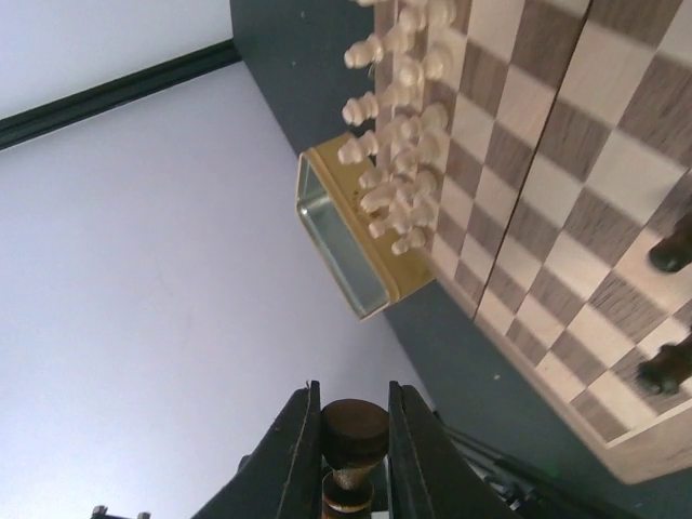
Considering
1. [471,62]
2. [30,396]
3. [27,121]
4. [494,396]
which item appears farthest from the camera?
[27,121]

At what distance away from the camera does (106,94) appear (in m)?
0.694

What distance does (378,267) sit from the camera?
16.01 inches

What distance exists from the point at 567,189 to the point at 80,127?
2.497 feet

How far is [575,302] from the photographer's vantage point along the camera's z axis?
8.98 inches

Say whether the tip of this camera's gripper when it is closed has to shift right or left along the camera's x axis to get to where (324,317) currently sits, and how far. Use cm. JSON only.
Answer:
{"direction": "left", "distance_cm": 3.1}

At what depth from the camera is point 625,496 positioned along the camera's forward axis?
0.314 metres

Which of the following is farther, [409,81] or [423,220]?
[423,220]

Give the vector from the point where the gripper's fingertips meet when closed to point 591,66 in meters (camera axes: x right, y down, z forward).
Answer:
(0.092, -0.107, 0.063)

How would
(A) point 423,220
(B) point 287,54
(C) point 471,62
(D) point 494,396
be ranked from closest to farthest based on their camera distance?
1. (C) point 471,62
2. (A) point 423,220
3. (D) point 494,396
4. (B) point 287,54

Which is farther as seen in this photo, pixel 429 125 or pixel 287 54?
pixel 287 54

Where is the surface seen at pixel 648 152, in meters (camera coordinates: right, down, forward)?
(0.114, -0.040, 0.155)

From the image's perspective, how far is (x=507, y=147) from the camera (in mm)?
219

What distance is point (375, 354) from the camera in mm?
722

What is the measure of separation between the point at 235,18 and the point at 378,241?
17.65 inches

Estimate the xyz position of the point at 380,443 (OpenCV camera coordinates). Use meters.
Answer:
(0.008, 0.036, 0.084)

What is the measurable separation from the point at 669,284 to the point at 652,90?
0.080m

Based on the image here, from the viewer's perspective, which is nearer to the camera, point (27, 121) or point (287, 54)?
point (287, 54)

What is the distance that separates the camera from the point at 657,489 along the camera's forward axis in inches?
10.95

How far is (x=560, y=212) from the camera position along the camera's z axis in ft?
0.679

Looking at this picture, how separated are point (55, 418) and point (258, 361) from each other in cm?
30.6

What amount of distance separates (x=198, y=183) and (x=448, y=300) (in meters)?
0.485

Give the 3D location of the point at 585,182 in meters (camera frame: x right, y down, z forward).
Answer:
(0.108, -0.035, 0.186)

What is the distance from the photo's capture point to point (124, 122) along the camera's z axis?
2.338 feet

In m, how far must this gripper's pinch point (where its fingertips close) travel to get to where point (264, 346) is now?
0.619

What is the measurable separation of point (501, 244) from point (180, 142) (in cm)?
62.5

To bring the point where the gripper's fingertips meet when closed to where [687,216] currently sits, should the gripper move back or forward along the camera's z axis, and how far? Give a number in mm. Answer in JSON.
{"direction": "forward", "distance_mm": 57}
